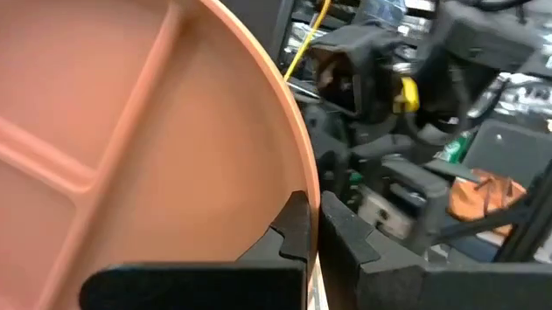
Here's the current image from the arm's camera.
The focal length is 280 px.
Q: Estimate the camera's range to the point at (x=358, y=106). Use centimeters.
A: Around 17.9 centimeters.
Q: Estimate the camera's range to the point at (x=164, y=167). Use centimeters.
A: Around 12.3 centimeters.
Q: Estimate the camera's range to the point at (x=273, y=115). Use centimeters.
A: Around 10.8 centimeters.
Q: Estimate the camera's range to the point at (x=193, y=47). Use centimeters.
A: Around 10.8 centimeters.
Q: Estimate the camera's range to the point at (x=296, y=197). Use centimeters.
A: Around 9.9 centimeters.
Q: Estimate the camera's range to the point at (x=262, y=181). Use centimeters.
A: Around 11.9 centimeters.
